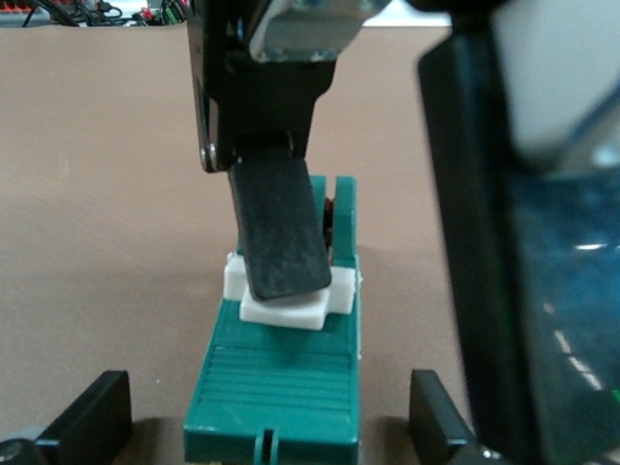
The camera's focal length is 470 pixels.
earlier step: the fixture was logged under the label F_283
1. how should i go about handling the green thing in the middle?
grip it gently by its sides
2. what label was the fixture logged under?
F_283
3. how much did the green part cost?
i can't tell its price from a photo.
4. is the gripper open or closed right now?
it looks open, with its two black fingers spread wide apart.
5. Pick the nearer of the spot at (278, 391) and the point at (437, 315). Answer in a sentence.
It looks like the spot at (278, 391) is nearer.
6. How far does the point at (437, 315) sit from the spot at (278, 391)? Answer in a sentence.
I'd say 3.5 inches.
